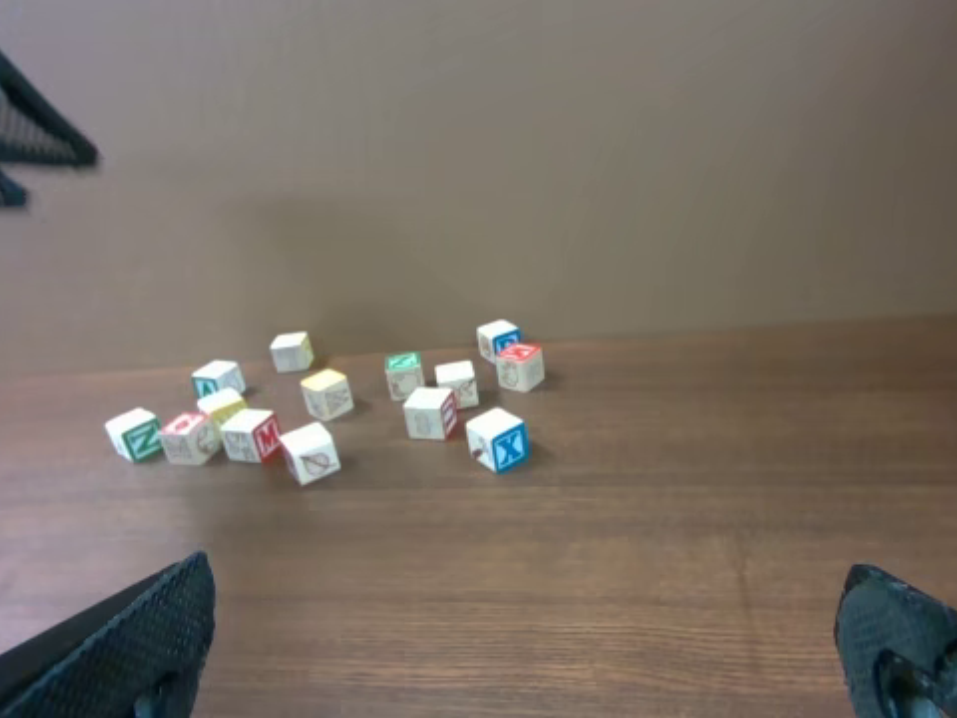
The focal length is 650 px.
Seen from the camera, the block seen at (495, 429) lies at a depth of 44.7 centimeters.
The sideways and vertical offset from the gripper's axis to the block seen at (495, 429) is 2.3 centimeters left and 16.0 centimeters down.
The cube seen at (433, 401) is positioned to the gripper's left.
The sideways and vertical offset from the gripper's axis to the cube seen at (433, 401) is 7.4 centimeters left and 16.6 centimeters down.
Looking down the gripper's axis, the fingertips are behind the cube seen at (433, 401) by 36.5 centimeters.
